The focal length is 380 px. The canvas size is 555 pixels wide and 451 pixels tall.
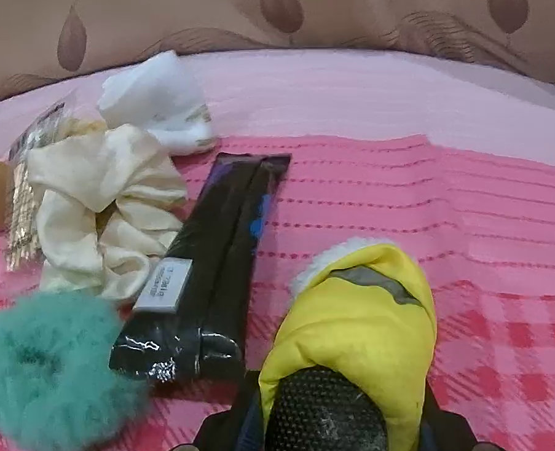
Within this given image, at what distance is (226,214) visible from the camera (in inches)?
6.50

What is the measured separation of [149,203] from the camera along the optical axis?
172mm

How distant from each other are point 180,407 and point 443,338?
0.105 metres

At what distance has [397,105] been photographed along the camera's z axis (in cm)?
29.0

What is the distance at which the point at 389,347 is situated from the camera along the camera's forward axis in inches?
3.51

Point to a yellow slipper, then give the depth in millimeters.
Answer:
(362, 310), 98 millimeters

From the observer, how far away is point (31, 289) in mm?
168

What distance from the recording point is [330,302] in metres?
0.103

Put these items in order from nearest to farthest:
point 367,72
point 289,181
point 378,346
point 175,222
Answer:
point 378,346
point 175,222
point 289,181
point 367,72

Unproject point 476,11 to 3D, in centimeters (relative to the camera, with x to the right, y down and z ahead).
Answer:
(20.9, -25.6, 34.0)

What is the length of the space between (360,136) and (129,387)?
211mm

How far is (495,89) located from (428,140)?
0.167 metres

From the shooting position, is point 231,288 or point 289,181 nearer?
point 231,288

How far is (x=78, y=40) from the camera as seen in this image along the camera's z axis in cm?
41.0

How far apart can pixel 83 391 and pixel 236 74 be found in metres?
0.322

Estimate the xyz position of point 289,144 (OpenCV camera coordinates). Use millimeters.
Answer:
(7, -55, 250)

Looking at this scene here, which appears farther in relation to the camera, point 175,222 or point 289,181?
point 289,181

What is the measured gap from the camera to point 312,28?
15.13 inches
